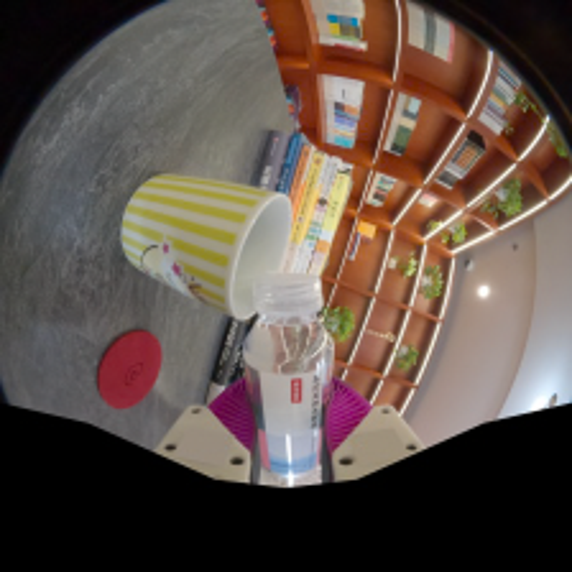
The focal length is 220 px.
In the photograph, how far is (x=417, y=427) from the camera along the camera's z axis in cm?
175.3

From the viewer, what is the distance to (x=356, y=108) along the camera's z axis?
1018mm

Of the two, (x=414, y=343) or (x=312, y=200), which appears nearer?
(x=312, y=200)

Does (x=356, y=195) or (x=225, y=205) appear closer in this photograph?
(x=225, y=205)

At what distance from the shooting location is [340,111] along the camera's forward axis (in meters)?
1.085

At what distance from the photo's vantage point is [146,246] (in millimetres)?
106

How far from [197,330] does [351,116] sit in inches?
60.55

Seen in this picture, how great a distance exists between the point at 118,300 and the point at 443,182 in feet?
6.416

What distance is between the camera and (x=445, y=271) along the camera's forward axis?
2.186m

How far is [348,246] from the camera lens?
7.809 feet

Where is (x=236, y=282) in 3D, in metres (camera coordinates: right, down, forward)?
(-0.029, -0.002, 0.126)

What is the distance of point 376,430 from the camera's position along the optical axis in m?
0.074

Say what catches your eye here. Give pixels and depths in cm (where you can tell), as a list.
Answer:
- red round lid (128,366): 14.8 cm
- grey stone-patterned tabletop (128,128)
- clear plastic water bottle (287,397)
- yellow-and-white striped mug (205,238): 9.4 cm

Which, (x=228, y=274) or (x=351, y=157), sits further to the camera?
(x=351, y=157)

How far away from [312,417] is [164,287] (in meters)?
0.161

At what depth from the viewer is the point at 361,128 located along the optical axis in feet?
4.303

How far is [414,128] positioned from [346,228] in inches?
59.97

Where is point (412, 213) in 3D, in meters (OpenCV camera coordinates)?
(1.425, -0.817, 2.163)
